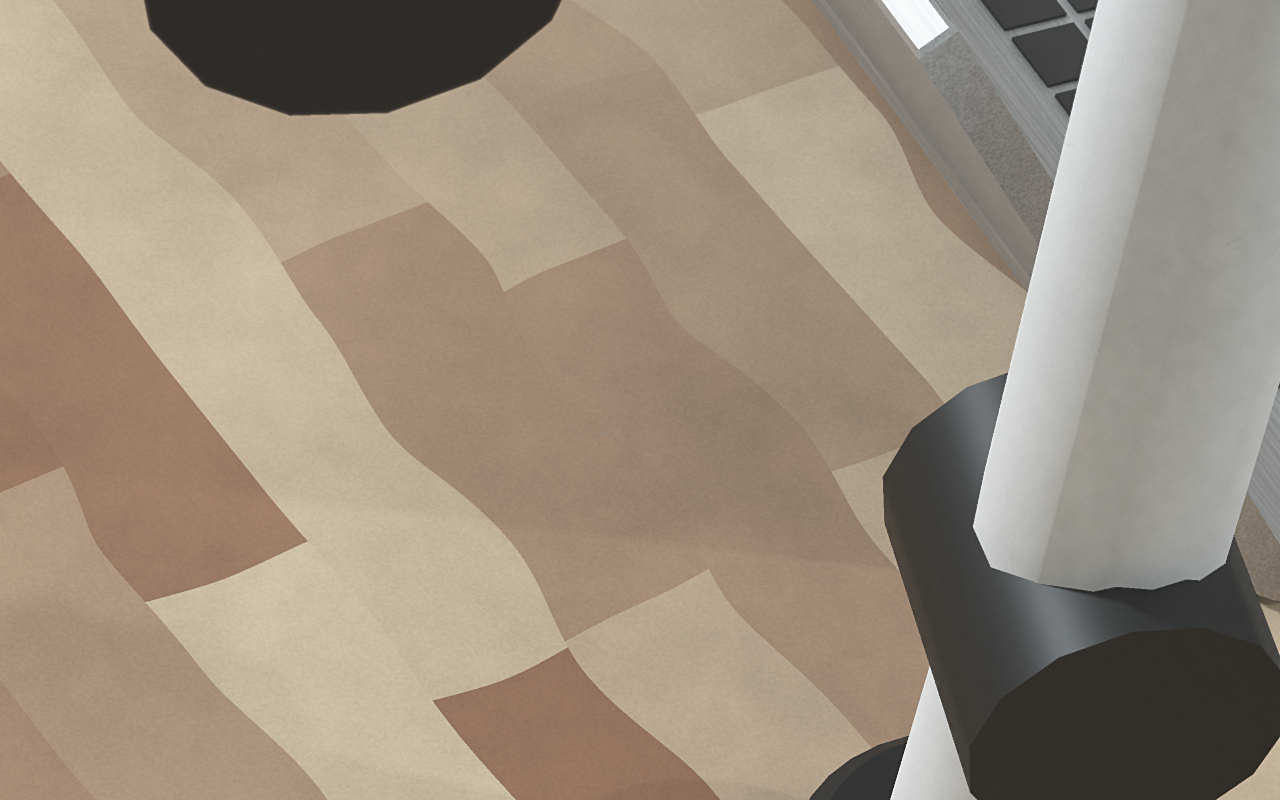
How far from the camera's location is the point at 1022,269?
1034 mm

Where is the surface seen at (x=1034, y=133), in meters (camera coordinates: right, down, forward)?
(0.085, -0.057, 1.054)

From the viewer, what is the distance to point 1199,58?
71.2cm

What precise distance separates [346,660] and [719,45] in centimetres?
20.2

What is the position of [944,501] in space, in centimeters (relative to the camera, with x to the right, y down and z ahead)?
(5.1, 1.7, 82.0)

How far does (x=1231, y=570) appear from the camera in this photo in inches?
31.80

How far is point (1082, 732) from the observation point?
805 millimetres

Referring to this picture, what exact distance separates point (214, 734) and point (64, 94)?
176 mm

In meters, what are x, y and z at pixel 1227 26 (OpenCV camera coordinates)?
(0.085, -0.054, 0.706)

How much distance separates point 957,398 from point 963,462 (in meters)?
0.01

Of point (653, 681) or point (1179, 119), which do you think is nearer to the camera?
point (1179, 119)

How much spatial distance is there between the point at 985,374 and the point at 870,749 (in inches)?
5.49

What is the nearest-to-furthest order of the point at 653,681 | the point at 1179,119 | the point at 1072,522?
the point at 1179,119 < the point at 1072,522 < the point at 653,681

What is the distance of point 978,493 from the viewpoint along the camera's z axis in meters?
0.82

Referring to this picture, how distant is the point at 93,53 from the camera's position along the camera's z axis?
104.6 cm

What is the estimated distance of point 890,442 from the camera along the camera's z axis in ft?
3.29

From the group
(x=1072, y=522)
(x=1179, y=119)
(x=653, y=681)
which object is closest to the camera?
(x=1179, y=119)

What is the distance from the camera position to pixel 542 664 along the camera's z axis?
94.6 cm

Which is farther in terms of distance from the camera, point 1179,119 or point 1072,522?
point 1072,522

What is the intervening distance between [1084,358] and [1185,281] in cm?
2.6

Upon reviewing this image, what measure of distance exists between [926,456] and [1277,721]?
7.4 centimetres

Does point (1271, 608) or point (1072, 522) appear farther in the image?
point (1271, 608)

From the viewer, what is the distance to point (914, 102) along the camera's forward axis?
97.3cm
